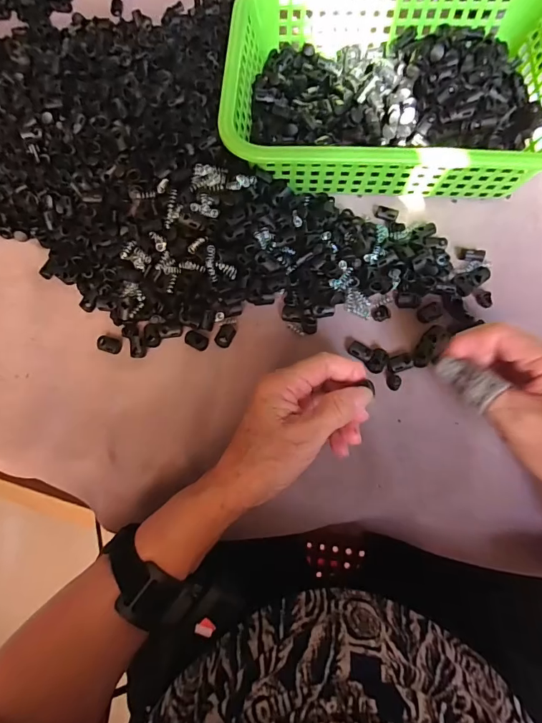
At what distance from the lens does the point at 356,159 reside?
35.0 cm

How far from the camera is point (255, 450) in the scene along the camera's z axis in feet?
0.880

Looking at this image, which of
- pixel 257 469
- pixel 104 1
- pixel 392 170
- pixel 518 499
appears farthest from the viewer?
pixel 104 1

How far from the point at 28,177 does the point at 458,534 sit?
1.646 ft

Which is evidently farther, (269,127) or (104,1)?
(104,1)

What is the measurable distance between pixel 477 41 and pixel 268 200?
28.3 centimetres

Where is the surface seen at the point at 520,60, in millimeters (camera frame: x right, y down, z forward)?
(240, -292, 411)

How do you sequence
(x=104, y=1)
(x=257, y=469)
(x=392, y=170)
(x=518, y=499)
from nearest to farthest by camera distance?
1. (x=257, y=469)
2. (x=518, y=499)
3. (x=392, y=170)
4. (x=104, y=1)

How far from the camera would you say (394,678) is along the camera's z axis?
277 millimetres

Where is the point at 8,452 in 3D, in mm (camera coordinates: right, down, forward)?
(-227, 79, 341)

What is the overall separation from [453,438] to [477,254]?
0.551ft

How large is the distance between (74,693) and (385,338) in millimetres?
344

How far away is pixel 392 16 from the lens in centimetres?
41.5

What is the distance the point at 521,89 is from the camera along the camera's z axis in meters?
0.390

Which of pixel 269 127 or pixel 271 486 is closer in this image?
pixel 271 486

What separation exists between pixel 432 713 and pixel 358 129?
45.8cm

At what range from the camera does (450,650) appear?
326 mm

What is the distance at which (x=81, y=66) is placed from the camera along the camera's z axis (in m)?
0.398

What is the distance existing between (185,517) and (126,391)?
129 mm

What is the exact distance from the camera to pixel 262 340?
36.1 centimetres

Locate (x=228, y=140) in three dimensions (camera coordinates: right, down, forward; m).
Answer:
(-0.036, -0.185, 0.340)

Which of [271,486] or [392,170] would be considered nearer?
[271,486]

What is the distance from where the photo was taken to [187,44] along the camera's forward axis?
1.463 ft
